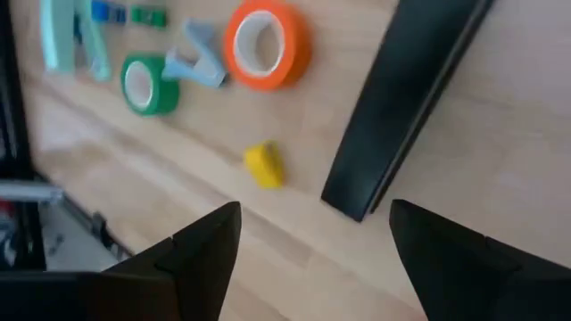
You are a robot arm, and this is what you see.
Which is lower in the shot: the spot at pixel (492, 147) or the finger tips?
the finger tips

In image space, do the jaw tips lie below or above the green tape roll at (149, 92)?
below

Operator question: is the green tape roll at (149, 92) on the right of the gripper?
no

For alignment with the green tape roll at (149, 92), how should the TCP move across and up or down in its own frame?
left 14.5 cm / up 2.2 cm

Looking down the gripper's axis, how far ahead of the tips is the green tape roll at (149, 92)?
18.9 cm

